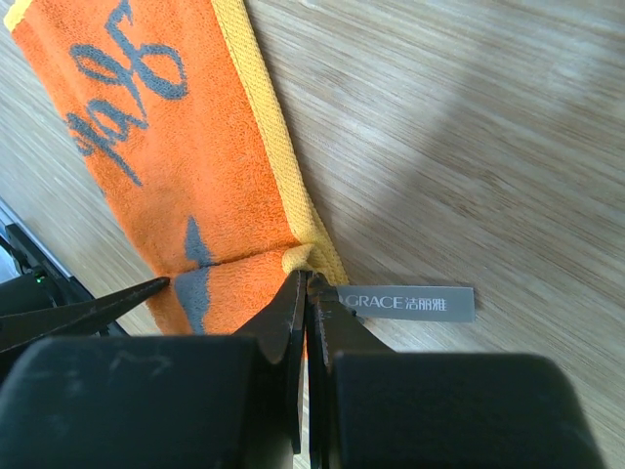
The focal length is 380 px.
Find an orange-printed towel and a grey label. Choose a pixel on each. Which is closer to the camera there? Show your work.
Orange-printed towel: at (159, 88), depth ~ 16.6 cm
Grey label: at (415, 303), depth ~ 13.5 cm
Depths: 13.5 < 16.6
Closer to the camera: grey label
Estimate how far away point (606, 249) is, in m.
0.10
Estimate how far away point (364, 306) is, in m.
0.15
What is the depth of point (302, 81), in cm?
13.4
